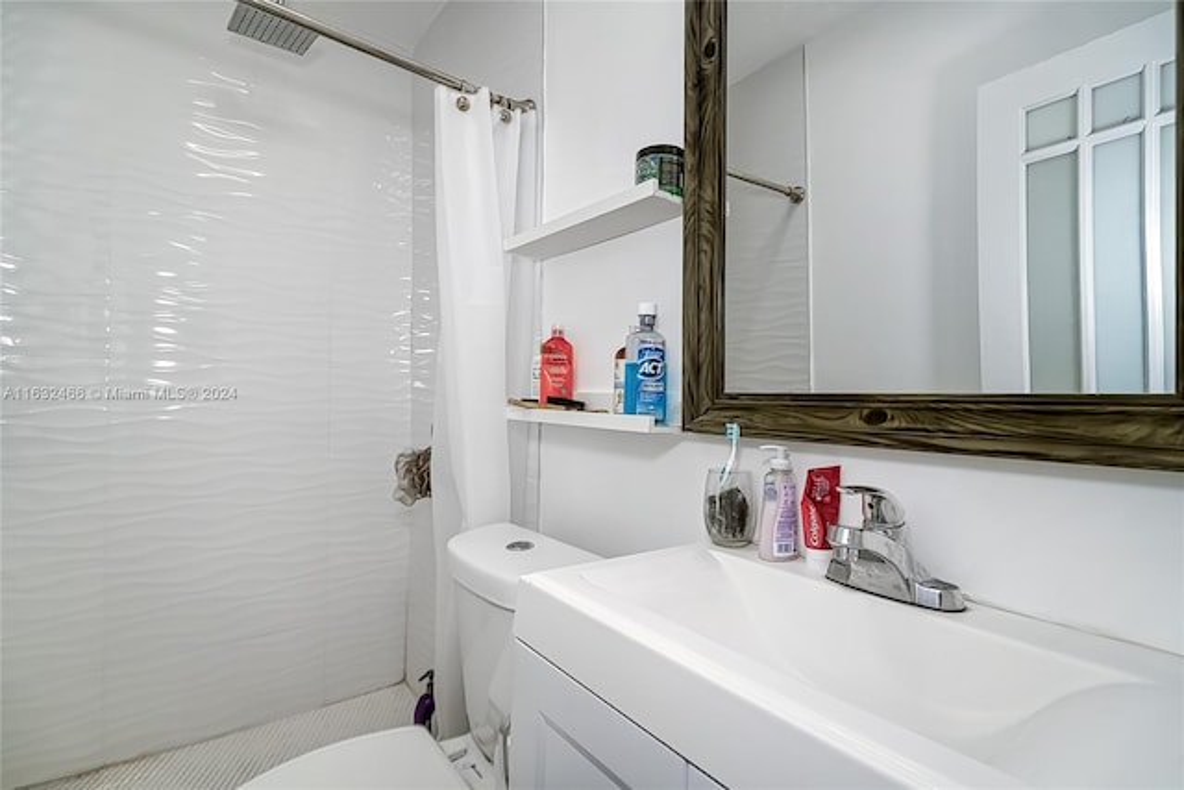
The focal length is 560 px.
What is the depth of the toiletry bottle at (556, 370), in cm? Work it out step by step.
Opposite edges: (557, 326), (556, 401)
Actual size: about 17.1 cm
Apparent size = sqrt((557 - 556)^2 + (401 - 326)^2) = 75 px
Depth = focal length * actual size / apparent size = 560 * 17.1 / 75 = 127.7 cm
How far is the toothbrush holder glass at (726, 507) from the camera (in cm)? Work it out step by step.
Opposite edges: (730, 470), (730, 548)
Actual size: about 12.2 cm
Apparent size = 548 - 470 = 78 px
Depth = focal length * actual size / apparent size = 560 * 12.2 / 78 = 87.6 cm
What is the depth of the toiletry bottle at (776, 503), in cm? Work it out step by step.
Opposite edges: (778, 445), (778, 561)
Actual size: about 16.7 cm
Apparent size = 561 - 445 = 116 px
Depth = focal length * actual size / apparent size = 560 * 16.7 / 116 = 80.6 cm
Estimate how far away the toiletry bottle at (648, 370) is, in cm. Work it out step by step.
Opposite edges: (644, 303), (644, 415)
Actual size: about 20.8 cm
Apparent size = 415 - 303 = 112 px
Depth = focal length * actual size / apparent size = 560 * 20.8 / 112 = 104.0 cm
